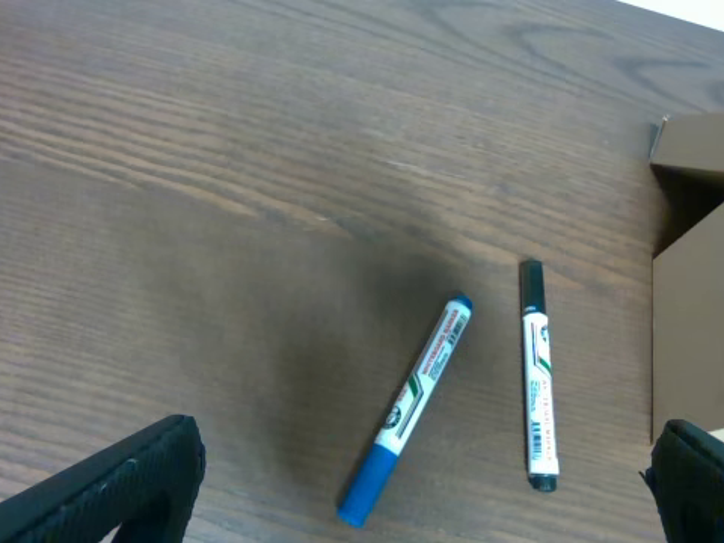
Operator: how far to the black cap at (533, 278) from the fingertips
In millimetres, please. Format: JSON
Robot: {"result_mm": 236}
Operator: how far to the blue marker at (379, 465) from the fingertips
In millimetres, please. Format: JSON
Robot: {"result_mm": 168}
